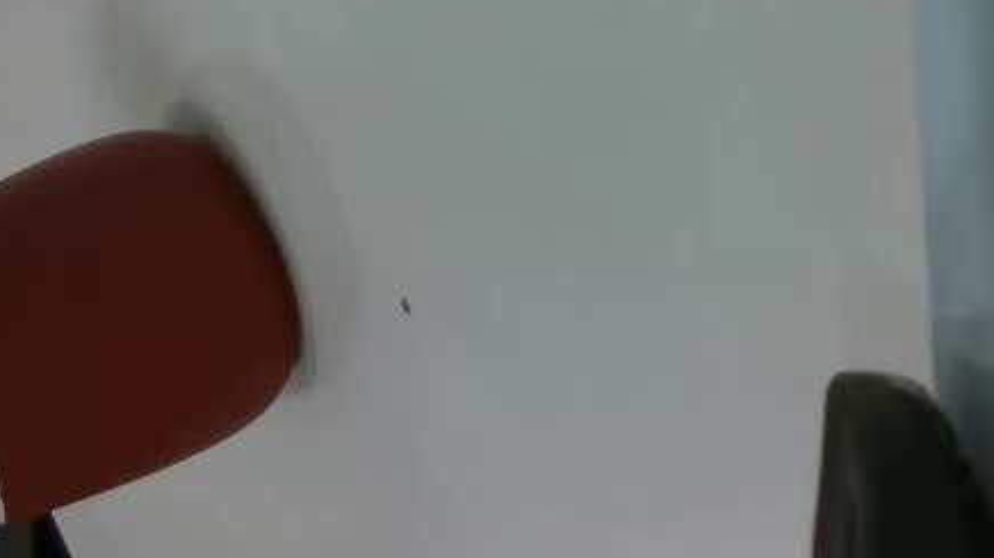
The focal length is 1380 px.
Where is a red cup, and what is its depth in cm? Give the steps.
Location: (99, 317)
Opposite edges: (32, 169), (168, 463)
Size in the image = sqrt((168 - 32)^2 + (463 - 169)^2) = 324 px
Actual size: about 8.6 cm
Depth = focal length * actual size / size in the image = 1380 * 8.6 / 324 = 36.6 cm
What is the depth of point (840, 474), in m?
0.108
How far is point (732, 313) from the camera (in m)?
0.220
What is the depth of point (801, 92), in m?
0.190
